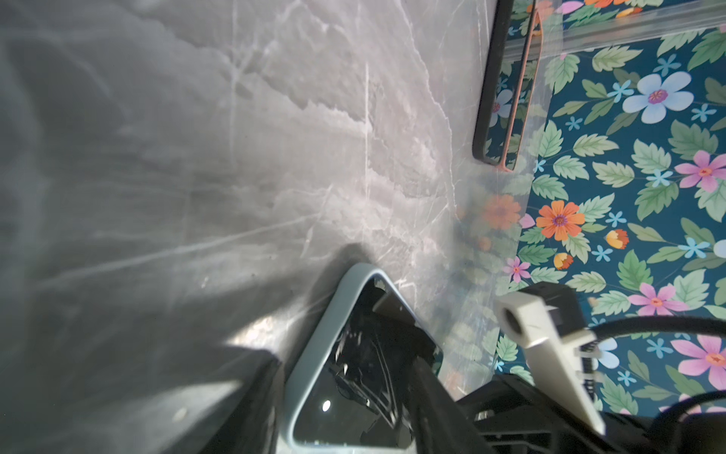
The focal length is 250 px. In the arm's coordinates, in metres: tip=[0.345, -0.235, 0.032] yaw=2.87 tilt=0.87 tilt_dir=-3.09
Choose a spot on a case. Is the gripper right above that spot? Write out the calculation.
Case: at (314, 354)
Going straight down, the gripper lands at: (330, 365)
Error right in the image: about -0.003 m
Error up in the image: about 0.004 m
Image right, in the arm's axes = (cos(yaw), sin(yaw)) = (cos(2.87), sin(2.87)) = (-0.963, 0.268)
Image up, in the arm's axes = (-sin(yaw), cos(yaw)) = (-0.268, -0.963)
Move = error right * image right + error up * image up = -0.003 * (-0.963, 0.268) + 0.004 * (-0.268, -0.963) = (0.002, -0.005) m
New position = tip + move = (0.345, -0.235) + (0.002, -0.005) = (0.347, -0.240) m
Length of the move = sqrt(0.002^2 + (-0.005)^2) = 0.005 m
Lined up (within 0.02 m)? 0.005 < 0.02, so yes
